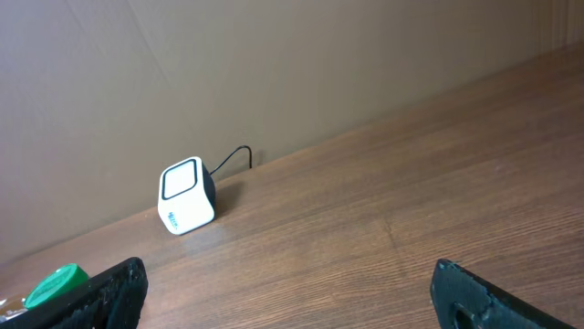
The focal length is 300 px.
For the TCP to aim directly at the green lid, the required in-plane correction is 282 mm to the left and 215 mm down.
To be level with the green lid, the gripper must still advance 208 mm.
